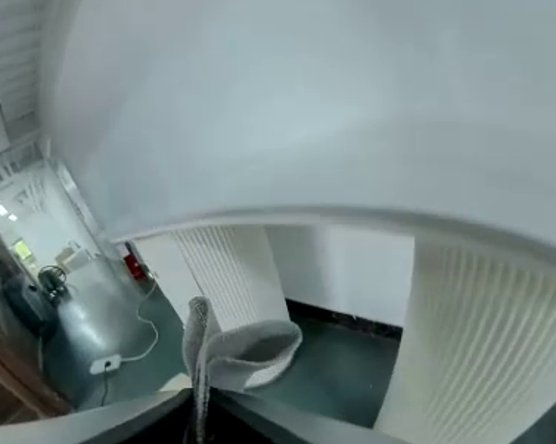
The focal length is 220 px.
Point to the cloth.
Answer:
(199,363)

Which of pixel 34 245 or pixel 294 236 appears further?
pixel 34 245

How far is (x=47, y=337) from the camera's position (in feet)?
3.72

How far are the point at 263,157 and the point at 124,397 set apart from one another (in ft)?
4.19

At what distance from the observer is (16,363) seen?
40.9 centimetres

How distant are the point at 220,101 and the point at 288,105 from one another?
0.27 metres

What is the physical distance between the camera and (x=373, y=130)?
0.61 metres

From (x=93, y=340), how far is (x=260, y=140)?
5.666 ft

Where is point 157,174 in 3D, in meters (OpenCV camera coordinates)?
(-0.671, -0.300, 1.172)

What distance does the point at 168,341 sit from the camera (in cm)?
104.7

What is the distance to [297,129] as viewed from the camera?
71.5cm

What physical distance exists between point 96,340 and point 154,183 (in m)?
1.24

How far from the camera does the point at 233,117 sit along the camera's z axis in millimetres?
798

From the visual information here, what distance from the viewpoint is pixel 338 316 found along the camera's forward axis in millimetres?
934

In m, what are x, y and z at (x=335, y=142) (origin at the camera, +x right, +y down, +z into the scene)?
(0.170, -0.230, 0.676)

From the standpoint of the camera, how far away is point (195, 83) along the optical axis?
788 mm

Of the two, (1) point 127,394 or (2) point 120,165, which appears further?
(2) point 120,165

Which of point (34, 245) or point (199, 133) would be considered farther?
point (34, 245)
